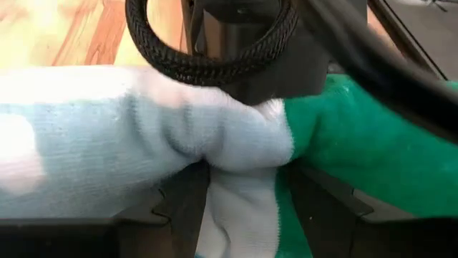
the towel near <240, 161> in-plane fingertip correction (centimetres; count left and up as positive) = (0.7, 1.2)
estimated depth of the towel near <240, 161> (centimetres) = 9.2
